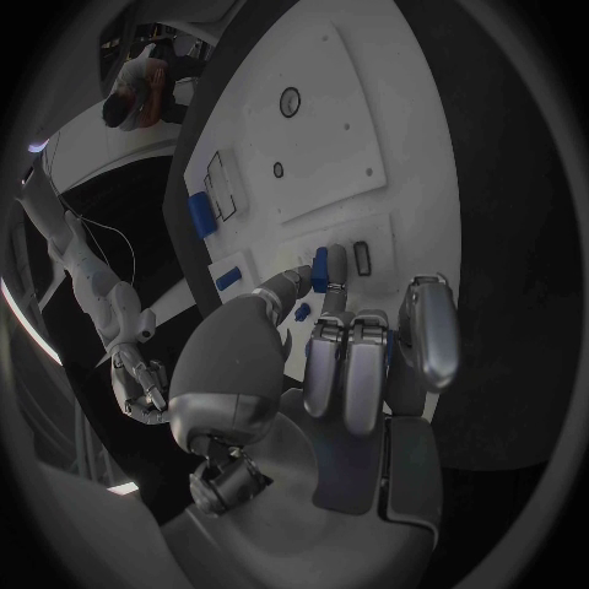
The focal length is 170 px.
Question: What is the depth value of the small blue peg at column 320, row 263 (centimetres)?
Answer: About 12.5 cm

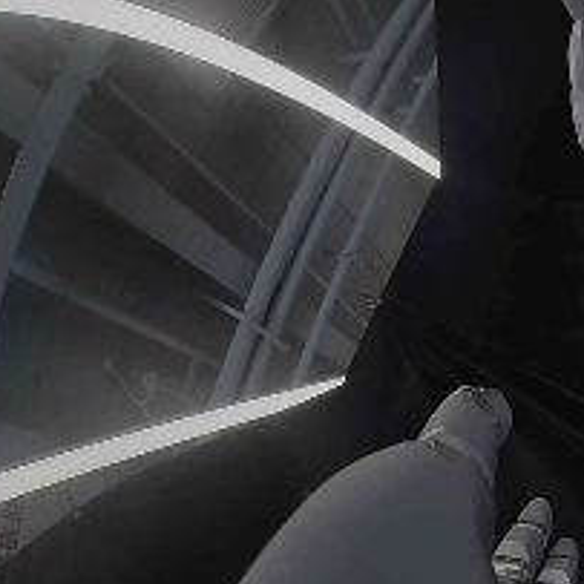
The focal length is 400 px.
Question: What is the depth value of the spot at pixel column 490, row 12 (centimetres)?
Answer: About 116.0 cm

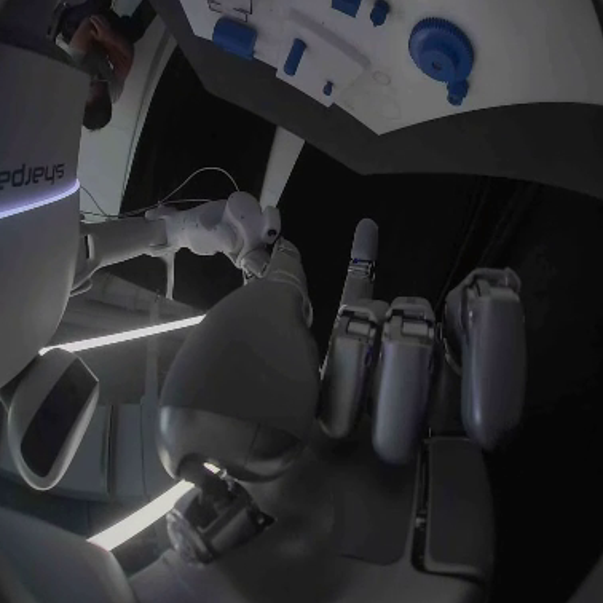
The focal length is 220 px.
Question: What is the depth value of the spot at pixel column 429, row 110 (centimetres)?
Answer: About 19.5 cm

